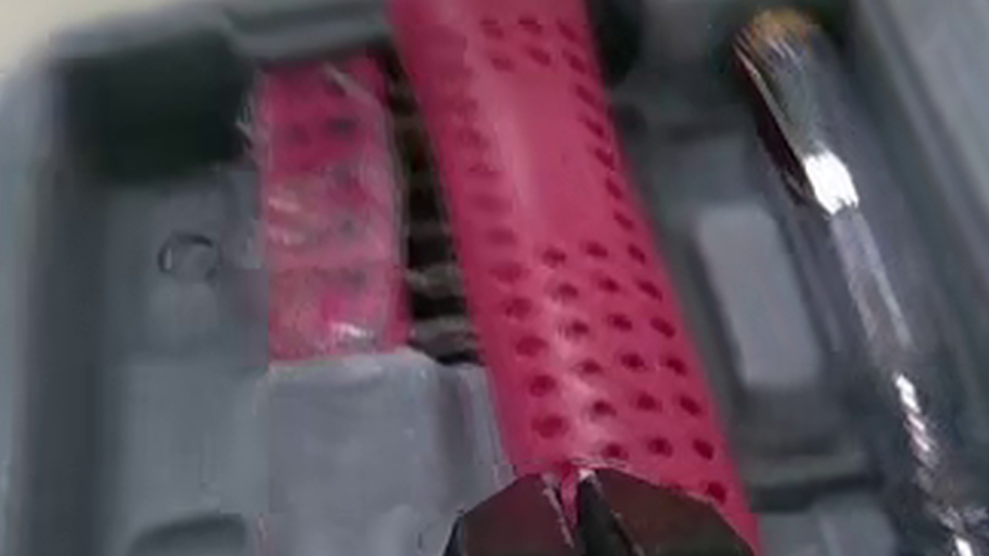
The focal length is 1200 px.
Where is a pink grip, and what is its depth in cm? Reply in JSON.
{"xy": [581, 337], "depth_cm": 12.0}
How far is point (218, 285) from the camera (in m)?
0.148
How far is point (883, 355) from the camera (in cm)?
12.8
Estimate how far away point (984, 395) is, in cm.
12.2
